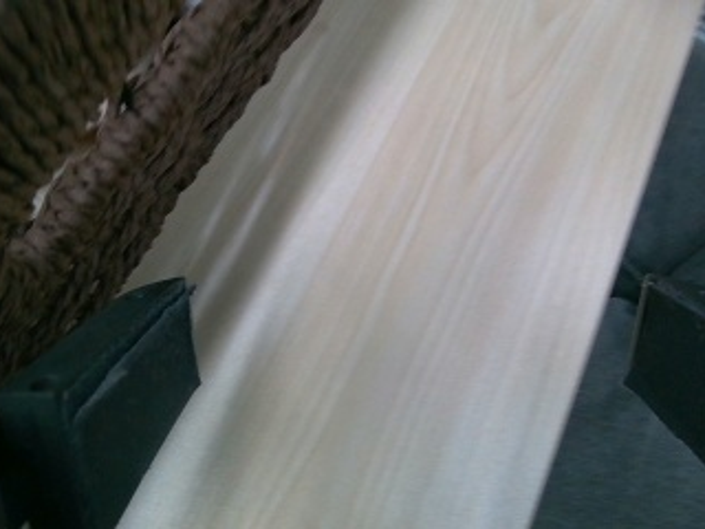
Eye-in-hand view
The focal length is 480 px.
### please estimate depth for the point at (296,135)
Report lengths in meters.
0.176 m

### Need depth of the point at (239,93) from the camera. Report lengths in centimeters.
15.7 cm

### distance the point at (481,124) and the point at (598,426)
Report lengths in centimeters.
17.2 cm

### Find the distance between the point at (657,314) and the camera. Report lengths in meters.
0.083 m

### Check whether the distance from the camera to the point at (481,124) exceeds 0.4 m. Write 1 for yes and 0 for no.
0

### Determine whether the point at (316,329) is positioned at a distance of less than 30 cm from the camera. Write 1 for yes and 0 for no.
1

